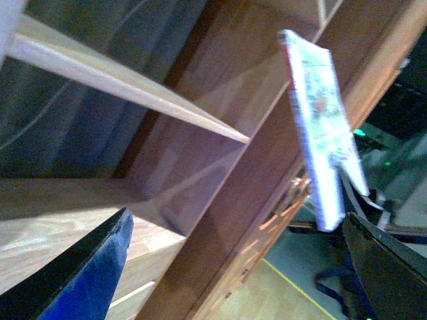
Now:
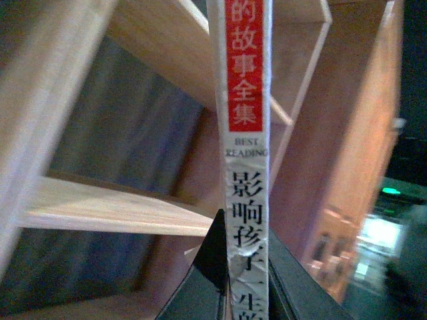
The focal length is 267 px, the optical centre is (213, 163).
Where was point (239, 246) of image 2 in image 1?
moved
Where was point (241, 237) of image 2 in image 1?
moved
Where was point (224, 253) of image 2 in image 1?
on the gripper
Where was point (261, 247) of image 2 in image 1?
moved
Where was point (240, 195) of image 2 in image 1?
moved
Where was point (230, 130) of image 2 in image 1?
moved
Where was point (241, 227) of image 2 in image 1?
moved
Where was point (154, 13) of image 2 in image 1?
out of view
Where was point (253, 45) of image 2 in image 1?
moved
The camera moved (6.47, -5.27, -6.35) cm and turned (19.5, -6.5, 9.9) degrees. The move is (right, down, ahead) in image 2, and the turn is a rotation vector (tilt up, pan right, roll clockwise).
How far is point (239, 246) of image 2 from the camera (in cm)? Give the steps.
Match in image 1: it moved, so can't triangulate
Depth by eye ~ 6.4 cm
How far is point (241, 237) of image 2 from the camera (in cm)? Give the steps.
Match in image 1: it moved, so can't triangulate
Depth by eye ~ 6.4 cm
